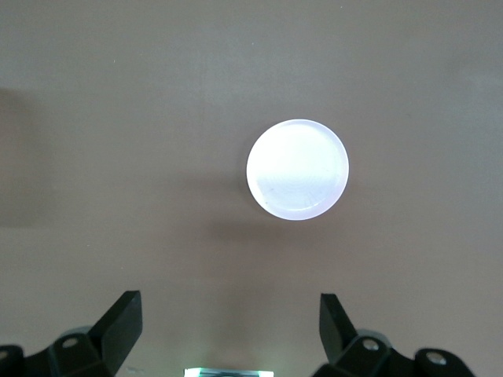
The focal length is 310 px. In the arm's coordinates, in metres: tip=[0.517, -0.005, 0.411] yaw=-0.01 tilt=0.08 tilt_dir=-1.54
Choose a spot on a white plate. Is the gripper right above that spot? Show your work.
White plate: pixel (297, 168)
Where the gripper would land: (244, 179)
Error right in the picture ≈ 0.099 m
Error up in the picture ≈ 0.020 m
Picture right, in the arm's axes = (cos(yaw), sin(yaw)) = (cos(-0.01), sin(-0.01)) = (1.000, -0.010)
Picture up, in the arm's axes = (-sin(yaw), cos(yaw)) = (0.010, 1.000)
Move = error right · picture right + error up · picture up = 0.099 · (1.000, -0.010) + 0.020 · (0.010, 1.000) = (0.099, 0.019) m
New position = tip + move = (0.517, -0.005) + (0.099, 0.019) = (0.616, 0.014) m
Length of the move = √(0.099² + 0.019²) = 0.101 m
Lined up (within 0.02 m)? 0.101 ≥ 0.02, so no
